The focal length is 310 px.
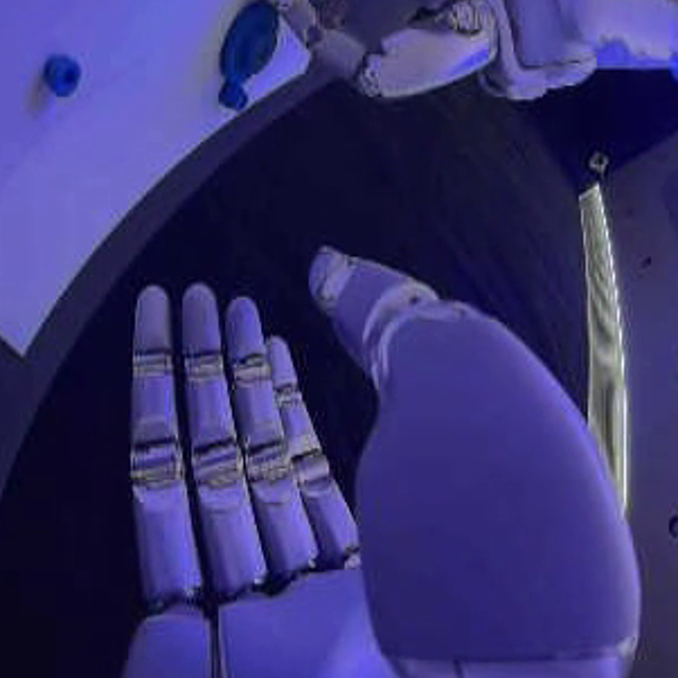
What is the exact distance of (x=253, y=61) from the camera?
214mm

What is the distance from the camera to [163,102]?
0.585 ft

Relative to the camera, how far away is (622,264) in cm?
159.9

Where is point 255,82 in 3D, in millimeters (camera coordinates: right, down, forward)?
(-88, -210, 270)

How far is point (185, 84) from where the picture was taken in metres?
0.187

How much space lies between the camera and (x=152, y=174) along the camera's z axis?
0.712 feet

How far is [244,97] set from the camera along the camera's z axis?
241 mm

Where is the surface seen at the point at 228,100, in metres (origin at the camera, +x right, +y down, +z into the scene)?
(-0.099, -0.170, 0.235)

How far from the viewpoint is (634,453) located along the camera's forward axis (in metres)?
1.068

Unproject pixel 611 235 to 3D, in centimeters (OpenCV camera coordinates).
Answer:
(213.9, -75.8, 178.1)

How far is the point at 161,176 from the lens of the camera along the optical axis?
0.759 ft

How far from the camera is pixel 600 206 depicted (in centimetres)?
200.3
